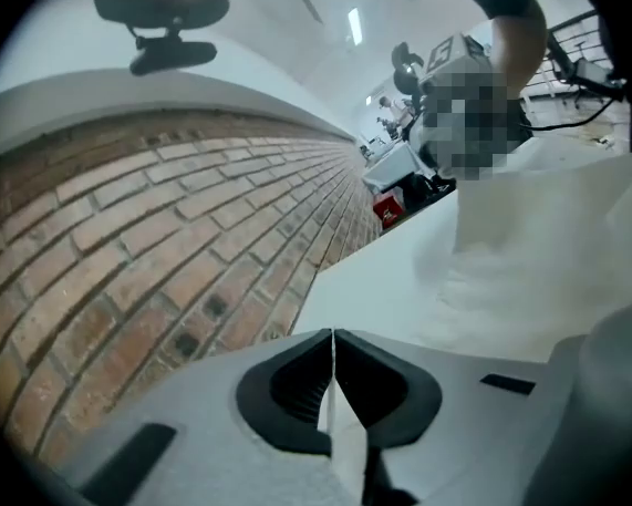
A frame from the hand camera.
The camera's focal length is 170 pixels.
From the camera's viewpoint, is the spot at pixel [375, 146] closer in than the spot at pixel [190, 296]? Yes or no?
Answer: no
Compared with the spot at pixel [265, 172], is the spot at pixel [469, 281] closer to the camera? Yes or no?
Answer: yes
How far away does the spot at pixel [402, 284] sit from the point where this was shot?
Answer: 210 mm
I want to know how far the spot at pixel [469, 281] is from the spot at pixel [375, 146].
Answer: 4351 mm
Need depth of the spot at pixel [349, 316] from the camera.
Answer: 245 mm
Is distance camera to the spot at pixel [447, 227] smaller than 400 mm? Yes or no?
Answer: yes
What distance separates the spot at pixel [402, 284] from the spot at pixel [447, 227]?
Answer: 116 mm
